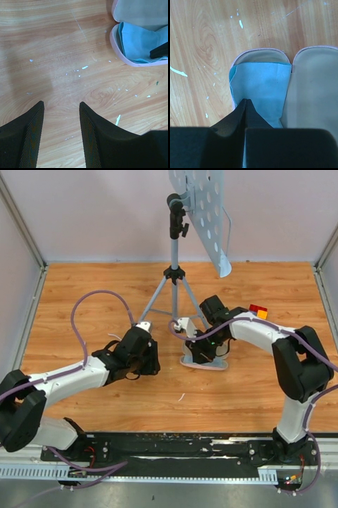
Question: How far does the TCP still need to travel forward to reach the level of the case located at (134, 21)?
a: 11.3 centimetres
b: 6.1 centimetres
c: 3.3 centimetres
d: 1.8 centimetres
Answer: a: 11.3 centimetres

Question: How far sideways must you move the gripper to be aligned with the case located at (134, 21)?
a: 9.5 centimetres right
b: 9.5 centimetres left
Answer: a: 9.5 centimetres right

